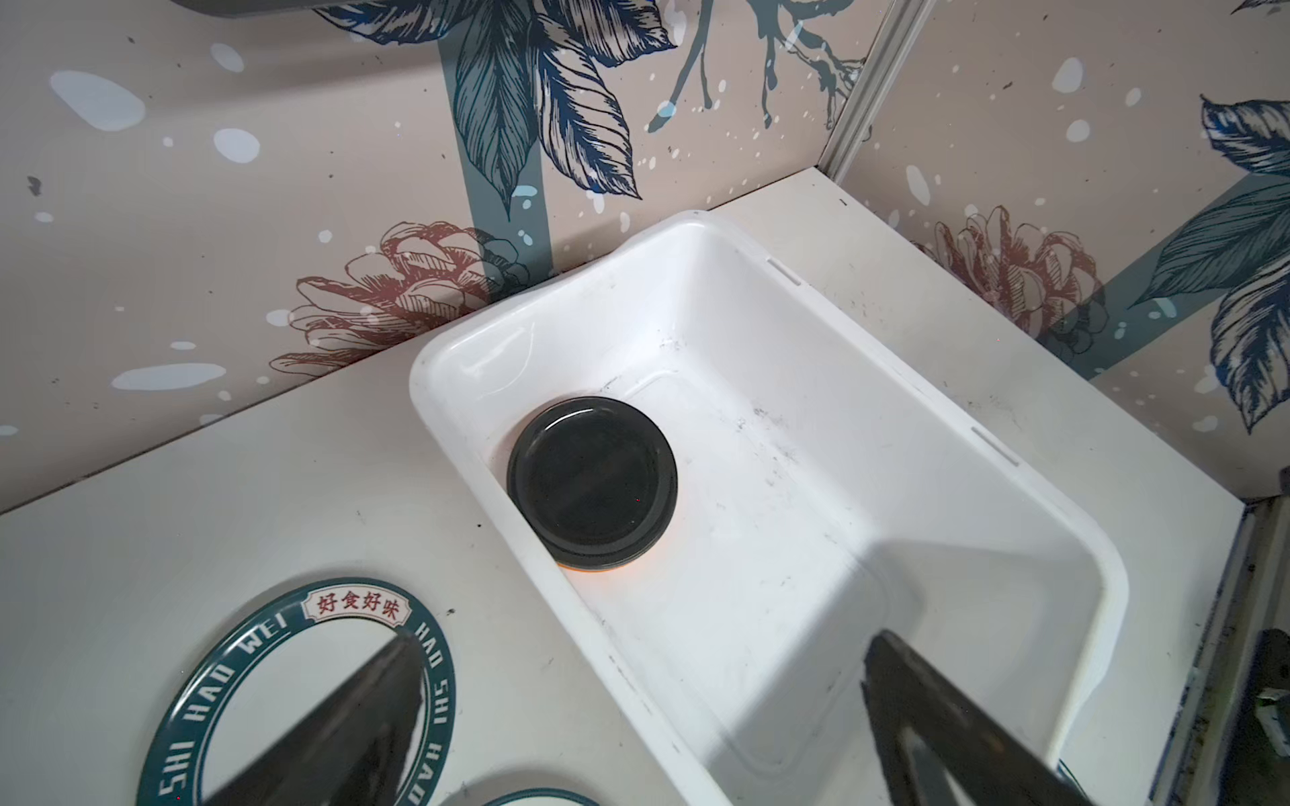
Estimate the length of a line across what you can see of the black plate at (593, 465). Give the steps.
Actual size ≈ 15.0 cm
Edges: (546, 409), (647, 549)
Size in pixels = √((647 − 546)² + (549 − 409)²) = 173 px
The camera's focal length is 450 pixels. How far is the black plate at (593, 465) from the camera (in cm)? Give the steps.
Distance = focal length × actual size ÷ size in pixels = 450 × 15.0 ÷ 173 = 39.0 cm
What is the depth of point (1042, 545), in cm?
33.1
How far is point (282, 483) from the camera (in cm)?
39.2
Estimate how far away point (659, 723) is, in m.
0.22
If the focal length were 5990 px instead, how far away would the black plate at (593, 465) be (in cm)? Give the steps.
Distance = focal length × actual size ÷ size in pixels = 5990 × 15.0 ÷ 173 = 519.4 cm
